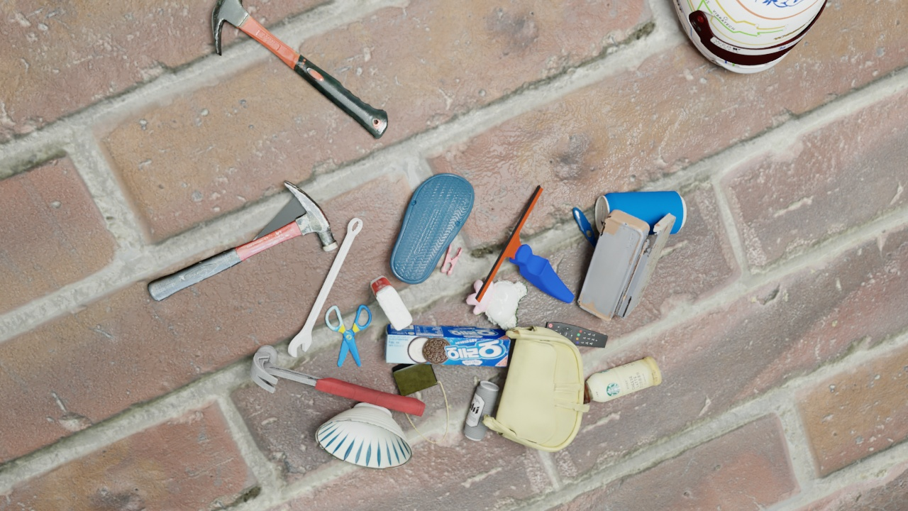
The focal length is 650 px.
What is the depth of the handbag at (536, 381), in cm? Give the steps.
Edge pixels: (557, 332), (526, 446)
Physical size across the line of sight ≈ 21.5 cm
Size in the image = √((557 - 526)² + (446 - 332)²) = 118 px
Depth = focal length · physical size / size in the image = 650 · 21.5 / 118 = 118.4 cm
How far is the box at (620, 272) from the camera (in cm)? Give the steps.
Edge pixels: (639, 219), (601, 319)
Physical size across the line of sight ≈ 19.2 cm
Size in the image = √((639 - 601)² + (319 - 219)²) = 107 px
Depth = focal length · physical size / size in the image = 650 · 19.2 / 107 = 116.6 cm
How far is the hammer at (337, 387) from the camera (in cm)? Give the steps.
Edge pixels: (254, 355), (421, 415)
Physical size across the line of sight ≈ 31.4 cm
Size in the image = √((421 - 254)² + (415 - 355)²) = 177 px
Depth = focal length · physical size / size in the image = 650 · 31.4 / 177 = 115.3 cm
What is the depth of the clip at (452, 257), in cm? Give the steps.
Edge pixels: (459, 247), (447, 275)
Physical size across the line of sight ≈ 5.6 cm
Size in the image = √((459 - 447)² + (275 - 247)²) = 30 px
Depth = focal length · physical size / size in the image = 650 · 5.6 / 30 = 121.3 cm
